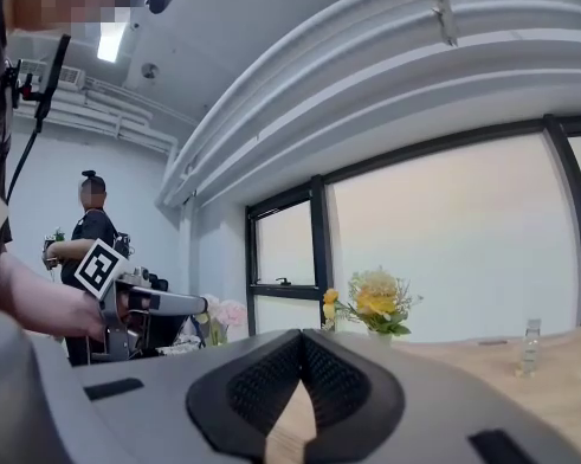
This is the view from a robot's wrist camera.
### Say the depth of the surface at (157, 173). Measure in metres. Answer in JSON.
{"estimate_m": 2.14}

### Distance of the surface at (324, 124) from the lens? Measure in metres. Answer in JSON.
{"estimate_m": 1.08}

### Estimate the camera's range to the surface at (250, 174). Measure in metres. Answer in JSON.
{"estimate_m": 1.56}

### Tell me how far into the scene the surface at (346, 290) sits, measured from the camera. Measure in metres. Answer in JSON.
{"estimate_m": 1.17}

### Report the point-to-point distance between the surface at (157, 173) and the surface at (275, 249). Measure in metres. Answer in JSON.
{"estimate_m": 2.02}

